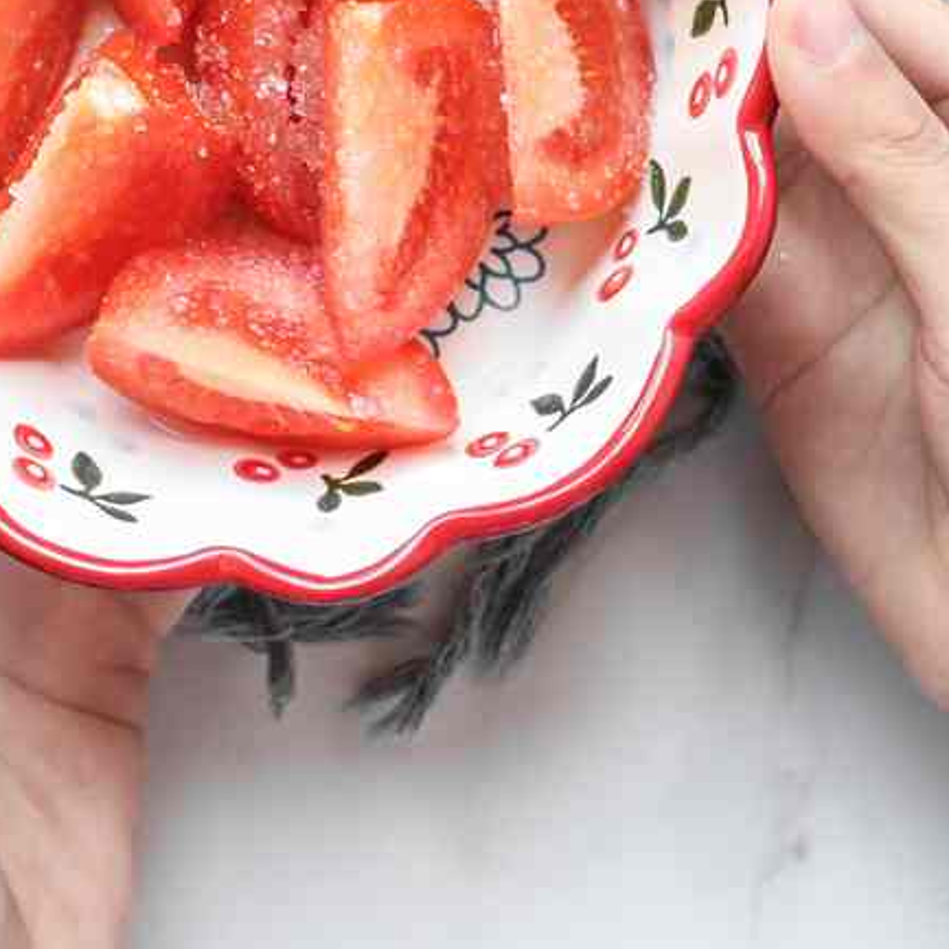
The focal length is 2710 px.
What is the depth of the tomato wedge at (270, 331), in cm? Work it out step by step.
Edges: (120, 274), (448, 438)
Real span ~ 5.9 cm
Apparent span = sqrt((448 - 120)**2 + (438 - 274)**2) = 367 px
Depth = focal length * real span / apparent span = 2710 * 5.9 / 367 = 43.6 cm
